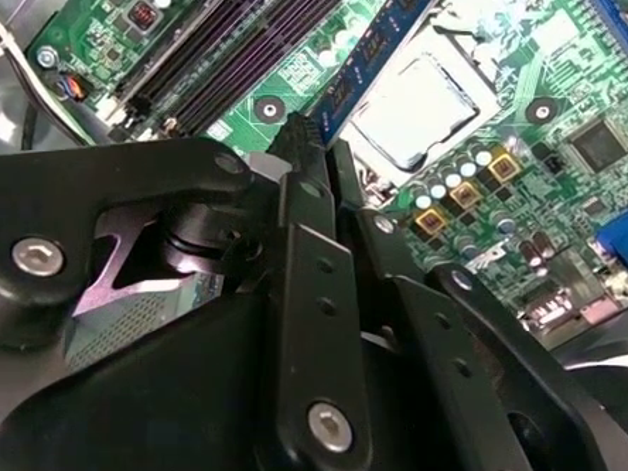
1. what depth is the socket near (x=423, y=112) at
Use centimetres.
Its depth is about 21.6 cm.
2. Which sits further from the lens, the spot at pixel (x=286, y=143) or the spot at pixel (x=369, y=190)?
the spot at pixel (x=369, y=190)
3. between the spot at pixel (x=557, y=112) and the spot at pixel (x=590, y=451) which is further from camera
The more distant is the spot at pixel (x=557, y=112).
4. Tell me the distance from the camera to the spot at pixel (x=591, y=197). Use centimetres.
About 25.0 cm.
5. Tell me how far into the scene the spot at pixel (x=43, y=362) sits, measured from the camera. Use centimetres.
Maybe 7.4 cm.
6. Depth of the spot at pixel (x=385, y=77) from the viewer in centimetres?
The depth is 20.7 cm.
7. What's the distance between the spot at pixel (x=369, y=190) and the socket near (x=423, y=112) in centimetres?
roughly 3.9 cm
